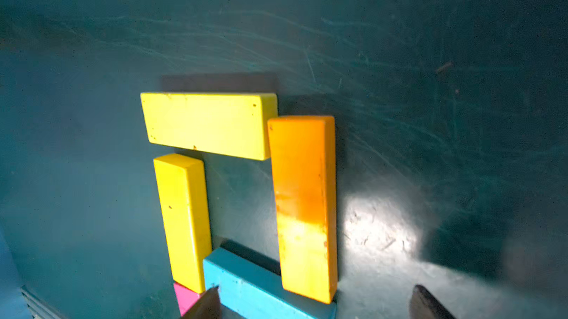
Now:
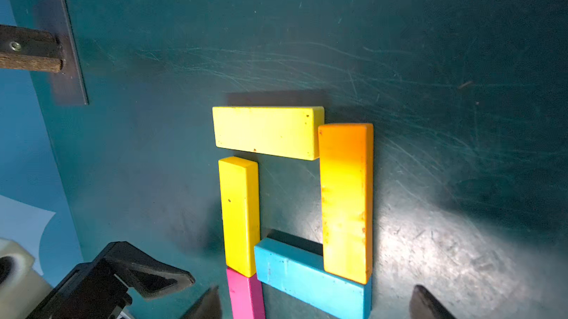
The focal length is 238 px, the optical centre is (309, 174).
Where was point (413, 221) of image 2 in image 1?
[382, 229]
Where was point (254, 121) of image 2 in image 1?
[191, 112]
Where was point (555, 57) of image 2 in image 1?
[551, 34]
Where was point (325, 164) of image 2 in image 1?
[277, 166]
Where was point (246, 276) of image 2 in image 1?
[196, 292]
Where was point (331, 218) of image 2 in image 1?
[287, 230]
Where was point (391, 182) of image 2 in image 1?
[357, 184]
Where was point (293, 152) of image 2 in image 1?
[240, 151]
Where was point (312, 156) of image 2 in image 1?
[262, 155]
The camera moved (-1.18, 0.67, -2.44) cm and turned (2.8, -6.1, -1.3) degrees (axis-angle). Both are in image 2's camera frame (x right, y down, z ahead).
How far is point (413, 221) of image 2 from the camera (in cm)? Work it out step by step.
Match in image 1: (382, 229)
Lens distortion: small
Without the rotation = (382, 229) rotated by (-2.8, 6.1, 1.3) degrees = (410, 246)
Parallax in y = 246 − 221 = 25 px
Pixels from centre = 246 − 174 = 72 px
Depth = (focal length × move down − pixels from centre × move ahead) / parallax = (238 × 0.67 − 72 × (-2.44)) / 25 = (159.46 − (-175.68)) / 25 = 335.14 / 25 = 13.4 cm
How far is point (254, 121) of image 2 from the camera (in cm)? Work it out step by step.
Match in image 1: (191, 112)
Lens distortion: small
Without the rotation = (191, 112) rotated by (-2.8, 6.1, 1.3) degrees = (223, 125)
Parallax in x = 223 − 254 = -31 px
Pixels from centre = 223 − 309 = -86 px
Depth = (focal length × move right − pixels from centre × move ahead) / parallax = (238 × (-1.18) − (-86) × (-2.44)) / (-31) = (-280.84 − 209.84) / (-31) = -490.68 / (-31) = 15.8 cm
